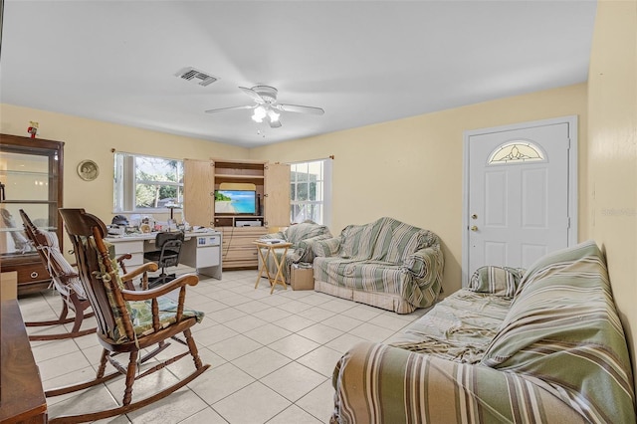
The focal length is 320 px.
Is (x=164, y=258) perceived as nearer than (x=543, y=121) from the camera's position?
No

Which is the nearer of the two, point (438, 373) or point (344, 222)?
point (438, 373)

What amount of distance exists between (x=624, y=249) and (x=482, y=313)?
1351 millimetres

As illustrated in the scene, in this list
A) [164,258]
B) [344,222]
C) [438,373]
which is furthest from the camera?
[344,222]

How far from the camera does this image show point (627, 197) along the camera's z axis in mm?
1121

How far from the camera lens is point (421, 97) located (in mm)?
3652

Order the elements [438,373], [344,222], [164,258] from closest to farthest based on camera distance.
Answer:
[438,373] < [164,258] < [344,222]

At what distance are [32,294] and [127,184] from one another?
191 cm

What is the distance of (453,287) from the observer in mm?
4023

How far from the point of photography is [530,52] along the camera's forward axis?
2.63 metres

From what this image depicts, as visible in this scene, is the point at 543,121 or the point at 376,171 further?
the point at 376,171

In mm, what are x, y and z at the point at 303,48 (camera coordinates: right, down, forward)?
(-124, -1320, 2584)

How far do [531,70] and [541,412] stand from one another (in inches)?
121

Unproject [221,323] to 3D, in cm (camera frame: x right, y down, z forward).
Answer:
(-98, 113, 322)

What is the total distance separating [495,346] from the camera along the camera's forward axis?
1.27m

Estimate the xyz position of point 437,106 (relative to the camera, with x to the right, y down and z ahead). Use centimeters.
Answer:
(148, -131, 398)

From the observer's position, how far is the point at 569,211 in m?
3.28

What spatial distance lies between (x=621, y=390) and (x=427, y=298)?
2.97 metres

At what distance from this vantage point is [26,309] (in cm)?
355

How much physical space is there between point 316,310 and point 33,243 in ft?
8.82

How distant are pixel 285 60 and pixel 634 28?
2292mm

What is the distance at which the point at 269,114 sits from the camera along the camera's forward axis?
3.66 m

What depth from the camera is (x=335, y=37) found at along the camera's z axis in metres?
2.44
